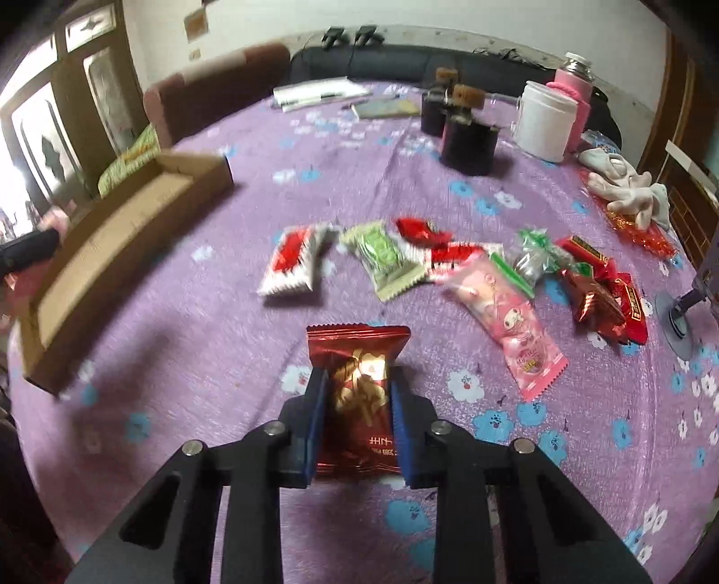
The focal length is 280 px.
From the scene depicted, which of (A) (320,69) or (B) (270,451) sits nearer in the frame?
(B) (270,451)

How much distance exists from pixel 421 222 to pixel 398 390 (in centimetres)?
12.3

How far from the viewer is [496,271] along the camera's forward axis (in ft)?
0.51

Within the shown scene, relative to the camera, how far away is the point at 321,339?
0.401 ft

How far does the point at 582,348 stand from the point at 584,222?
0.14m

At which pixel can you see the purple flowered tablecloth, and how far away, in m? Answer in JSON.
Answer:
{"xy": [179, 404], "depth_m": 0.129}

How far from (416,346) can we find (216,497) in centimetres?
12.1

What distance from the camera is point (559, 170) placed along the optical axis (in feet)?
0.89

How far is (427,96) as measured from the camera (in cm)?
28.6

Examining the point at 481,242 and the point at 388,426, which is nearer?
the point at 388,426

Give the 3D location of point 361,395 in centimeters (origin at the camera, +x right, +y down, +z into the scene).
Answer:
(0.1, 3.8, 10.7)

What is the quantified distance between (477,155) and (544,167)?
0.465 ft

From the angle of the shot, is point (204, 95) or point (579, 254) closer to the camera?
point (579, 254)

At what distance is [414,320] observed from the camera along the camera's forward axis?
6.18 inches

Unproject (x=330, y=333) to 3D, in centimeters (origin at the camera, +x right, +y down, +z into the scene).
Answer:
(-1.2, 1.4, 12.3)

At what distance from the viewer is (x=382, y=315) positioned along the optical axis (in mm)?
160

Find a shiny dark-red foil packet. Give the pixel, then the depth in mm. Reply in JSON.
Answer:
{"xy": [359, 395], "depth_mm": 107}

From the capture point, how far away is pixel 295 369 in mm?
143

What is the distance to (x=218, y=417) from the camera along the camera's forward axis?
127mm
